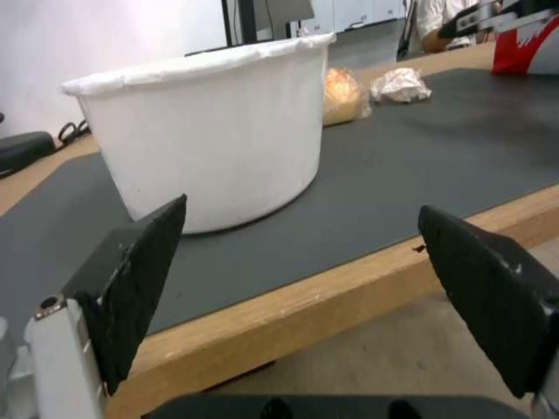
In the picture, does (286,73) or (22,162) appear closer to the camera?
(286,73)

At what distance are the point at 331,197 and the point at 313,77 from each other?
0.075 m

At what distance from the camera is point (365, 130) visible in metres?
0.370

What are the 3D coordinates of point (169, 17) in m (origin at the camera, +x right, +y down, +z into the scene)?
(-0.257, -0.337, 0.655)

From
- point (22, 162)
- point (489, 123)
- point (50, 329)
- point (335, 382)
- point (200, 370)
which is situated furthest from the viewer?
point (335, 382)

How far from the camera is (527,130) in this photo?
0.299 m

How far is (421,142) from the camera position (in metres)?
0.312

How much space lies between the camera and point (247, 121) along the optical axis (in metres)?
0.189

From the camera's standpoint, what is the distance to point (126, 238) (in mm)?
91

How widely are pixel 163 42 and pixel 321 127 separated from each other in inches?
22.26

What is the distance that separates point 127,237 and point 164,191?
116mm

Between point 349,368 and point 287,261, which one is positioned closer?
point 287,261

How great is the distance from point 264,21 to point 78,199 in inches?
68.02

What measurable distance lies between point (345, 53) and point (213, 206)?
3.222 m

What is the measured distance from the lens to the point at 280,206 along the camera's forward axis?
9.20 inches

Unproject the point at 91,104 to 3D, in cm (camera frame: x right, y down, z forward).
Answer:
(-12.5, -5.3, 18.6)

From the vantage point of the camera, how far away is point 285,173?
22.2 centimetres

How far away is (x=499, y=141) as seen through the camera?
28.5cm

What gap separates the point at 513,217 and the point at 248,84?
18.7cm

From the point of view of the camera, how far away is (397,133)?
34.6 centimetres

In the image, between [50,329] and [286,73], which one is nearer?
[50,329]

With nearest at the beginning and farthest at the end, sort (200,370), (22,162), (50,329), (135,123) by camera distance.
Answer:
1. (50,329)
2. (200,370)
3. (135,123)
4. (22,162)

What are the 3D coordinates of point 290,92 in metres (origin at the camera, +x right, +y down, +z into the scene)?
(0.008, -0.063, 0.201)
